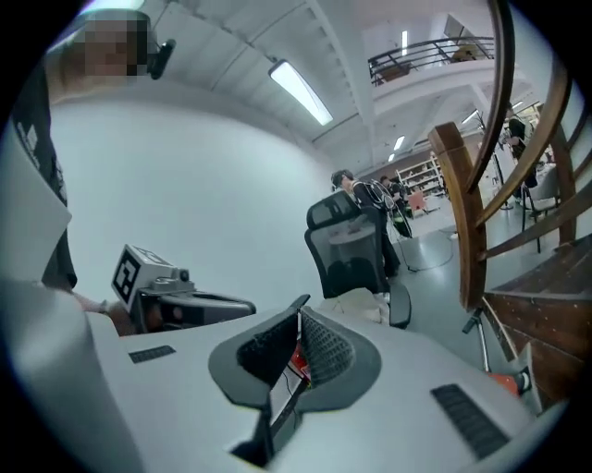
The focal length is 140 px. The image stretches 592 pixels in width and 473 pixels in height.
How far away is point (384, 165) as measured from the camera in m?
4.711

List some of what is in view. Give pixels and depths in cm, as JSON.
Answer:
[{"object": "bare wall", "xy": [186, 186], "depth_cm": 60.1}]

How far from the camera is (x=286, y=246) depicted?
1109 mm

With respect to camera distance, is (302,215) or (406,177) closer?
(302,215)

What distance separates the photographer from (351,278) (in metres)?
0.859

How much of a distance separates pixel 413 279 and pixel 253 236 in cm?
174.0

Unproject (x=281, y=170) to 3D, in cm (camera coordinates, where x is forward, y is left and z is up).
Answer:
(137.8, 19.5, 70.6)

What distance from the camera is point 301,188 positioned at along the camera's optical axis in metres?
1.594

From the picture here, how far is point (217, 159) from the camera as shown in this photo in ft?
2.610

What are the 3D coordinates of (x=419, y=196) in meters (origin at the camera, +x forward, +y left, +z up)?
(3.539, -3.768, 1.308)

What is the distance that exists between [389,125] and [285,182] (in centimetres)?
350.6

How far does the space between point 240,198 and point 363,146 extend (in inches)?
163.34

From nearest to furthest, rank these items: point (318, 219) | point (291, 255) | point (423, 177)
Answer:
point (318, 219) < point (291, 255) < point (423, 177)

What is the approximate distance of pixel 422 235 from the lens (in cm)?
219.2

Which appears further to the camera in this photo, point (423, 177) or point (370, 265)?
point (423, 177)

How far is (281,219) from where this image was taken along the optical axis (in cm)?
115.8

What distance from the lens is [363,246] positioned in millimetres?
796

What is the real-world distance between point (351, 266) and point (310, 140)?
276.2 centimetres
